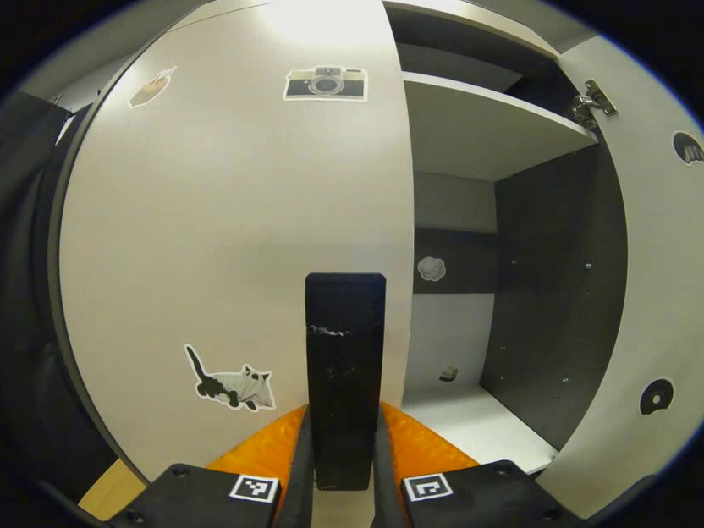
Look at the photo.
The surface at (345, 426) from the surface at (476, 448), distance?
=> A straight line from the surface at (345, 426) to the surface at (476, 448) would be 0.320 m long.
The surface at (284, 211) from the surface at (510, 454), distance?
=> A straight line from the surface at (284, 211) to the surface at (510, 454) would be 0.420 m long.
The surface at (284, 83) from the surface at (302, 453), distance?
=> A straight line from the surface at (284, 83) to the surface at (302, 453) would be 0.219 m long.
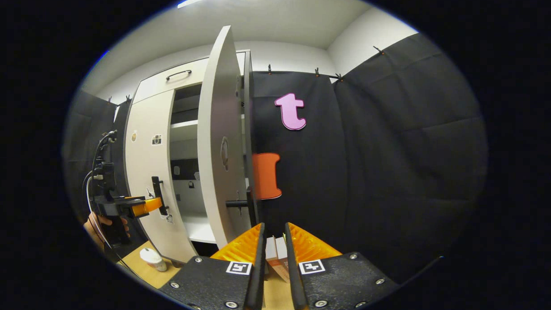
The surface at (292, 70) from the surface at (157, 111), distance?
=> A straight line from the surface at (292, 70) to the surface at (157, 111) would be 1.408 m long.
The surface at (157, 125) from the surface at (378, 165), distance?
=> A straight line from the surface at (157, 125) to the surface at (378, 165) would be 1.064 m long.
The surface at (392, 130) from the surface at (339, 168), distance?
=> A straight line from the surface at (392, 130) to the surface at (339, 168) would be 0.479 m long.
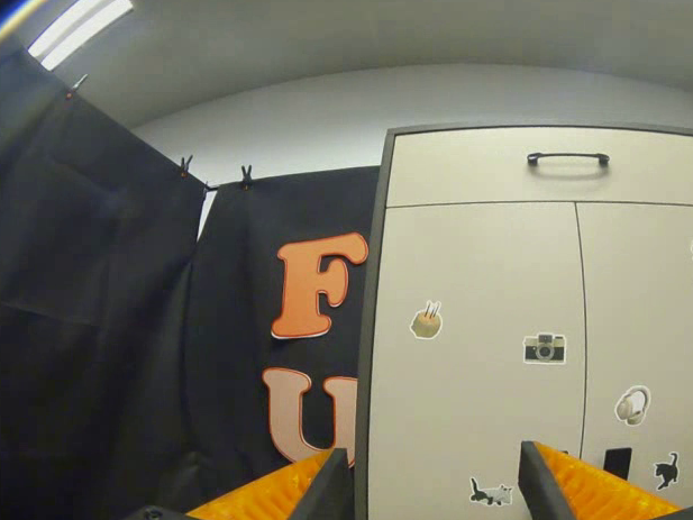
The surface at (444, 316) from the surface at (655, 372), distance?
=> A straight line from the surface at (444, 316) to the surface at (655, 372) would be 0.278 m long.
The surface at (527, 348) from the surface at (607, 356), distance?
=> A straight line from the surface at (527, 348) to the surface at (607, 356) would be 0.098 m long.
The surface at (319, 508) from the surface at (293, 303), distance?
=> A straight line from the surface at (319, 508) to the surface at (293, 303) would be 0.943 m long.
